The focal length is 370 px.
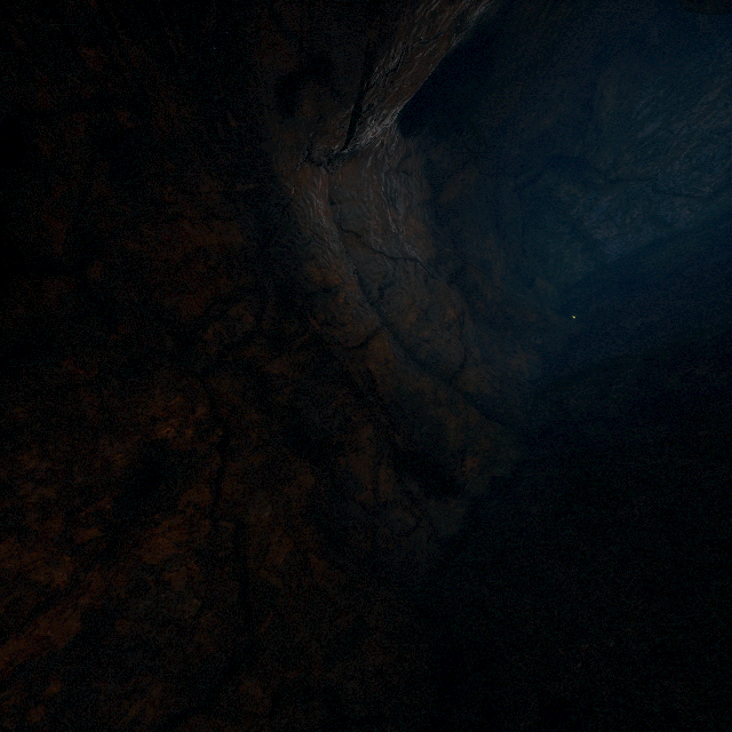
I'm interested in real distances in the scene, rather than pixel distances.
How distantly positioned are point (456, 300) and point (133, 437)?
5.29 meters

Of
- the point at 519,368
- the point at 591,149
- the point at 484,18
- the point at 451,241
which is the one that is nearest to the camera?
the point at 484,18

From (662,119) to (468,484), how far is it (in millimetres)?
10440

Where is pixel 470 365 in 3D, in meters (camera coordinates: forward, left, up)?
(5.97, -1.71, 0.01)

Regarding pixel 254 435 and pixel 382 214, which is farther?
pixel 382 214

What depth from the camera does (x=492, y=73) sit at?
249 inches

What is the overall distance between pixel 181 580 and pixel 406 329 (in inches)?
165

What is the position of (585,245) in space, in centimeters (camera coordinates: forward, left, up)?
(1116, -668, 368)

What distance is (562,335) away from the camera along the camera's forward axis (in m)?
7.20

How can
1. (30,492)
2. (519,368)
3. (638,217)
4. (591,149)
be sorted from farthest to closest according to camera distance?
(638,217)
(591,149)
(519,368)
(30,492)

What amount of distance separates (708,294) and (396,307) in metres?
4.75

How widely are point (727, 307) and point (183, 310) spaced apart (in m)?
6.72

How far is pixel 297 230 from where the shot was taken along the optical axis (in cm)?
459

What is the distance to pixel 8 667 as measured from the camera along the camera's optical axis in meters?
2.19

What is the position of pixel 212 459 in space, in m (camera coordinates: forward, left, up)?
(3.03, 1.27, -0.77)

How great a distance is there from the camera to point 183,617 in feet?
8.51

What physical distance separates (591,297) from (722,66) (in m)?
5.39

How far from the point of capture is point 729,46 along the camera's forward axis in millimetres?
7770

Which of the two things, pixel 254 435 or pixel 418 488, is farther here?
pixel 418 488

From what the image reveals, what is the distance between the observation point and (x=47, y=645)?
231cm

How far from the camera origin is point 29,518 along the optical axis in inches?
92.8

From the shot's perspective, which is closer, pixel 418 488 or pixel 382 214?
pixel 418 488

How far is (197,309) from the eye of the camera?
11.9 ft
